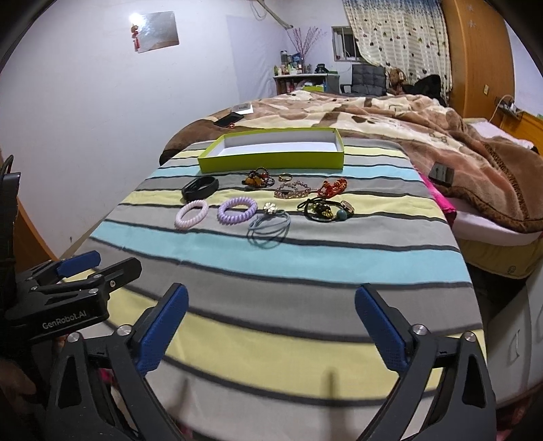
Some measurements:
What depth does the camera see point (276,89) at in millimeters?
Answer:
Close to 2311 millimeters.
Point (308,91) is how far from point (160,78) in millimeters?
Answer:
1226 millimeters
For this photo, is point (108,250) or point (315,133) closer to the camera?
Answer:
Looks like point (108,250).
How far away from the viewer does point (311,82) sit in millimeters?
Answer:
About 2092 millimeters.
Give me the range from the camera to point (160,78). Answer in millimeters.
Answer:
The camera is 1167 millimeters from point (160,78).
